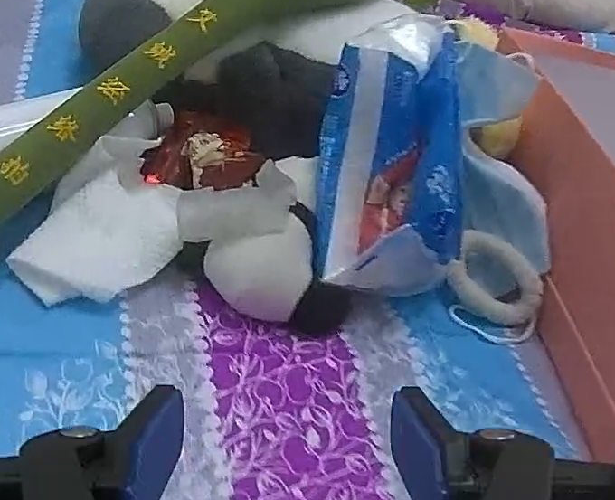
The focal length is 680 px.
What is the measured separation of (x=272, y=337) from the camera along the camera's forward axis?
0.363m

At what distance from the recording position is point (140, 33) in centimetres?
42.0

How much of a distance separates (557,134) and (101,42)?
312 millimetres

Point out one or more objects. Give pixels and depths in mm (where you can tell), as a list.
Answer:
- blue plastic bag [394,156]: 370 mm
- open orange box [607,256]: 363 mm
- long green plush mallet [112,88]: 363 mm
- grey-and-white plush toy [146,12]: 422 mm
- white hair ring [503,278]

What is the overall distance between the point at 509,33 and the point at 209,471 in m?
0.380

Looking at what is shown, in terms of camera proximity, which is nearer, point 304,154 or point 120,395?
point 120,395

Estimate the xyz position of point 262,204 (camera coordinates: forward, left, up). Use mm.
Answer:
(359, 24, 24)

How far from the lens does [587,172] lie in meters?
0.384

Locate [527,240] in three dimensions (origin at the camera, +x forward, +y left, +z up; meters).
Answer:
(0.411, -0.138, 0.006)

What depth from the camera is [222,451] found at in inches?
12.05

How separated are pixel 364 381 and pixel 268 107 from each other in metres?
0.191

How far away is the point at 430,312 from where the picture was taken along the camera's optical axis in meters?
0.408

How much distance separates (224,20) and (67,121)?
121 mm

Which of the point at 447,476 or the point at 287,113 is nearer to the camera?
the point at 447,476

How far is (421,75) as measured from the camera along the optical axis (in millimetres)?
353

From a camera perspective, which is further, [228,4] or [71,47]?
[71,47]

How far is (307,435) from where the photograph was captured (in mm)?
324

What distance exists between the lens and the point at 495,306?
1.338 feet
